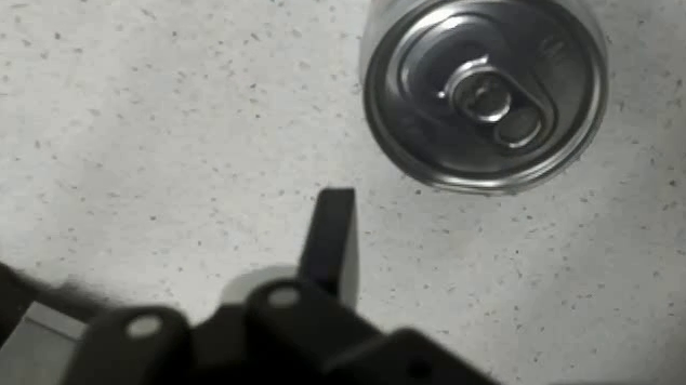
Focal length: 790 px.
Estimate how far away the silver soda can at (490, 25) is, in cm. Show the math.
Physical size: about 4.9 cm
Endpoints: (367, 25), (597, 25)
Size in pixels = 597 - 367 = 230 px
Depth = focal length * physical size / size in pixels = 790 * 4.9 / 230 = 16.8 cm
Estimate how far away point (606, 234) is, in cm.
32.9
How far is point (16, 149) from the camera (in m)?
0.312
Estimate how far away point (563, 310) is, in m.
0.354
